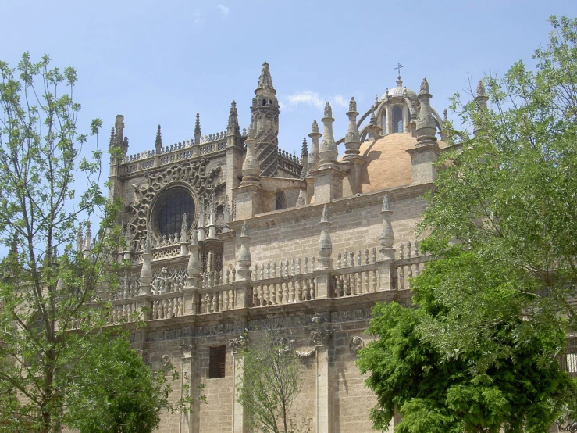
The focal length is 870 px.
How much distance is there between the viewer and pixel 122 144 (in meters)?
52.3

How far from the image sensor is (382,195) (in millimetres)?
24938

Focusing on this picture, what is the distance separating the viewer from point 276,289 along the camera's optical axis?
23.4 metres

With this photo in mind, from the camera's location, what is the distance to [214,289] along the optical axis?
2462cm

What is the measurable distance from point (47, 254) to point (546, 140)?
10232 mm

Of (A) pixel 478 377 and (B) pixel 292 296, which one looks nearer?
(A) pixel 478 377

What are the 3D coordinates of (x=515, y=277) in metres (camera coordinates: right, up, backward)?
(3.58, -0.95, -13.68)

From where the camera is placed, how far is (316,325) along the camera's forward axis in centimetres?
2202

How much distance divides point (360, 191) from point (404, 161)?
1707mm

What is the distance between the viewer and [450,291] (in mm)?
14398

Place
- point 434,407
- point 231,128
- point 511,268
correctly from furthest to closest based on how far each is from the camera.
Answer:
point 231,128 > point 434,407 > point 511,268

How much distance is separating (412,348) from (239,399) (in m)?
6.42

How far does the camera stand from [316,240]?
25.8m

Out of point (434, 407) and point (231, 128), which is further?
point (231, 128)

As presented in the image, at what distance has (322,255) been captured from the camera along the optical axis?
22609 millimetres

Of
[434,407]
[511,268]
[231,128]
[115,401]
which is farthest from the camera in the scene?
[231,128]

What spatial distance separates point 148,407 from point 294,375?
143 inches

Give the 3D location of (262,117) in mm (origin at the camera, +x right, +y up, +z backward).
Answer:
(-1367, 5239, -46094)

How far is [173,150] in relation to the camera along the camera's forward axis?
49000 mm

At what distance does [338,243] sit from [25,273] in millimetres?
10377

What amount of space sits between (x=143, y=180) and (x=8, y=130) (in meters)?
31.2

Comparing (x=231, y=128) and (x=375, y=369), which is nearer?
(x=375, y=369)

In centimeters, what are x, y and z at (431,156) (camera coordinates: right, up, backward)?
(410, 171, -2494)
